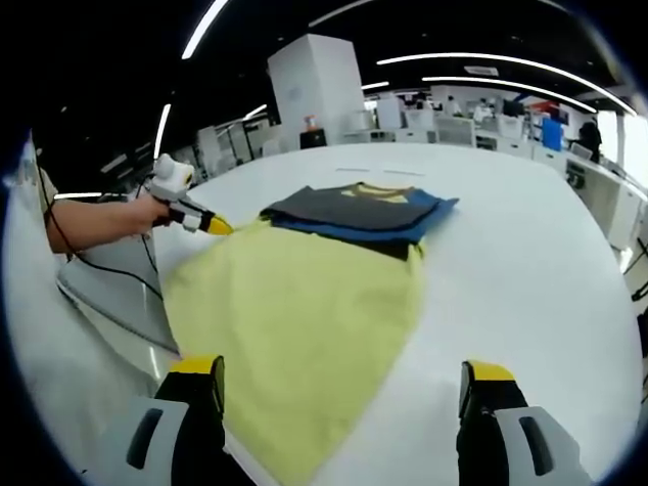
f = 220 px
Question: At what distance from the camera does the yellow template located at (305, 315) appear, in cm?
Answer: approx. 17.7 cm

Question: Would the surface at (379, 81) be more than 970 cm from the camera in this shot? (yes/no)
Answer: no

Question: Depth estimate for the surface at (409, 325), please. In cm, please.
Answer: approx. 14.3 cm

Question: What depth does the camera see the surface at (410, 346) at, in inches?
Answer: approx. 5.1 in

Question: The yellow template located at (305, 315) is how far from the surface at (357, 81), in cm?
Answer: approx. 405.9 cm

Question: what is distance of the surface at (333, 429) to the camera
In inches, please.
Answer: approx. 3.6 in

